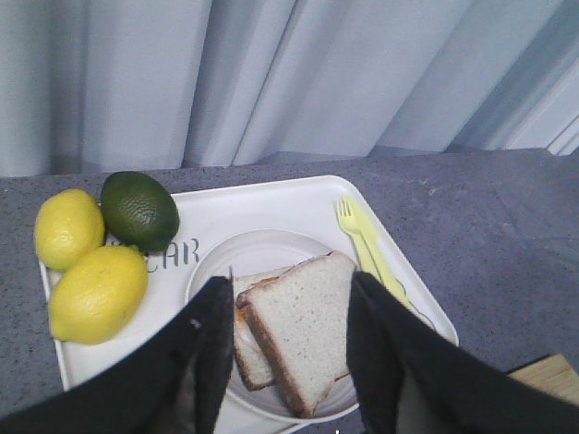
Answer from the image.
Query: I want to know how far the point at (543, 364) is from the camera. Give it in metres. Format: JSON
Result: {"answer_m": 0.509}
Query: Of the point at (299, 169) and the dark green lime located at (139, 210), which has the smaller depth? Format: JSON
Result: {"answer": "dark green lime located at (139, 210)"}
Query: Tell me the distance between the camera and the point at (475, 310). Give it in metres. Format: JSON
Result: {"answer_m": 0.551}
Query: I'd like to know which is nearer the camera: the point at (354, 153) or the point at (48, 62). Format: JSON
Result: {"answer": "point at (48, 62)"}
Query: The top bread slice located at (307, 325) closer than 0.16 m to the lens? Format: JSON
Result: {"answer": false}
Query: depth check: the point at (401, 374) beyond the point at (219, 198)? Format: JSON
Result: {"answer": false}
